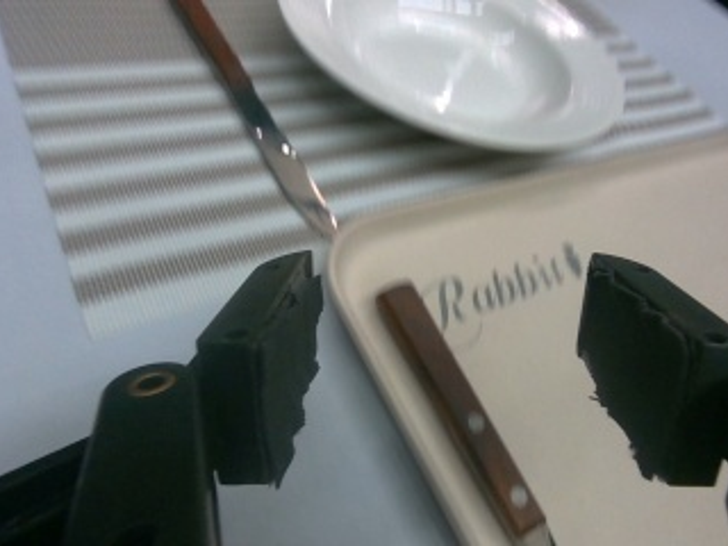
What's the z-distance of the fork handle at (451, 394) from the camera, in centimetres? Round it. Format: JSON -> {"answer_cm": 18}
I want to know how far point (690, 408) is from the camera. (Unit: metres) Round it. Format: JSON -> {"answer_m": 0.07}
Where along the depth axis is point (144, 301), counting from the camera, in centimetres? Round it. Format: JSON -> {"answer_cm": 19}
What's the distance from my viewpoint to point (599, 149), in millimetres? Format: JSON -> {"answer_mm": 307}
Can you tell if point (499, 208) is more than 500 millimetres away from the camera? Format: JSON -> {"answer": false}
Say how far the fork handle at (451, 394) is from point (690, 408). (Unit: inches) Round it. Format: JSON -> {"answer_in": 4}
